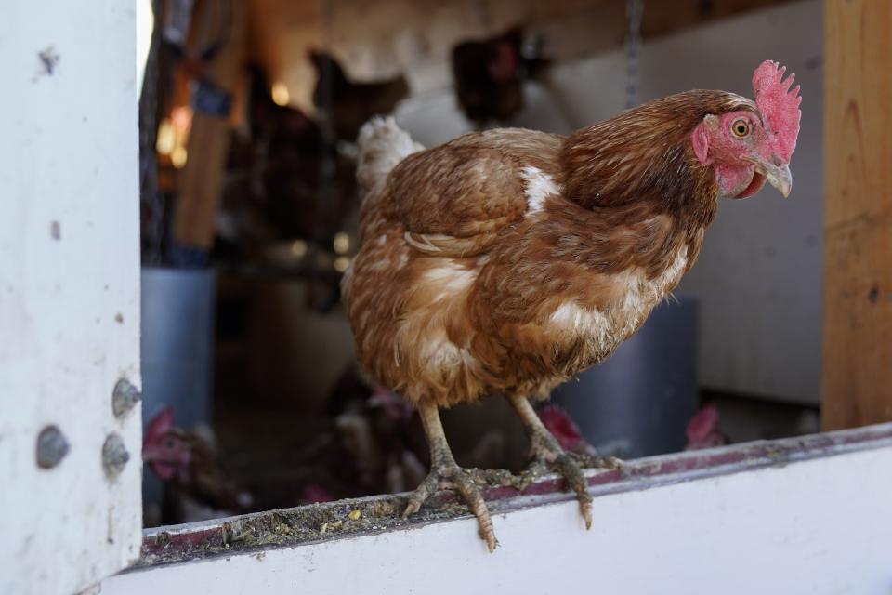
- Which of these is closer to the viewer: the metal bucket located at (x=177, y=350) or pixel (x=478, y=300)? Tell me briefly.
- Pixel (x=478, y=300) is nearer.
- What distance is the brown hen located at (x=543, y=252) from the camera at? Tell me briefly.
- The depth is 29.9 inches.
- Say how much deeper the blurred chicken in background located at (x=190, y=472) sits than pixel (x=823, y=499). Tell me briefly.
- Approximately 15.3 inches.
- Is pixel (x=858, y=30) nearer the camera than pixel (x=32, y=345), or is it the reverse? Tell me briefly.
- It looks like pixel (x=32, y=345) is nearer.
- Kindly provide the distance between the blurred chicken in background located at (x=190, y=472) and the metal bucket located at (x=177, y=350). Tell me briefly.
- Estimated: 9.9 inches.
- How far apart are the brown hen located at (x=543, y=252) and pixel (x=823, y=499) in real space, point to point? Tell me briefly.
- About 13.7 inches, straight-line.
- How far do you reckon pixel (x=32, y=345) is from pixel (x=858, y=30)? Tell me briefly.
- I'd say 32.8 inches.
